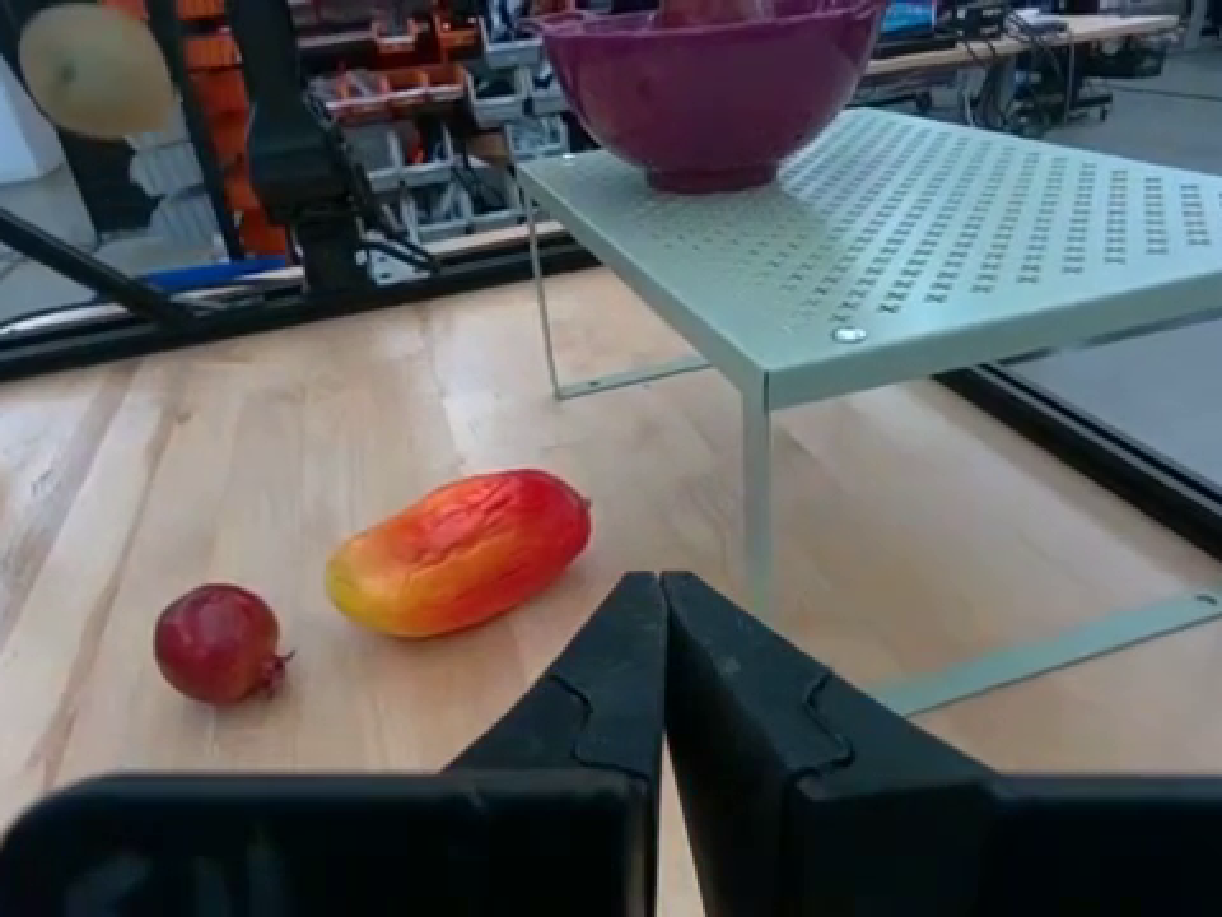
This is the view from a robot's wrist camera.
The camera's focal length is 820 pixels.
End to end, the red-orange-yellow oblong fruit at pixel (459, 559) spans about 0.115 m.
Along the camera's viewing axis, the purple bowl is 0.330 m out.
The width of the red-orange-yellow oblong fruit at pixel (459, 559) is 0.063 m.
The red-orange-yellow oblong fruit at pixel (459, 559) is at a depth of 0.352 m.
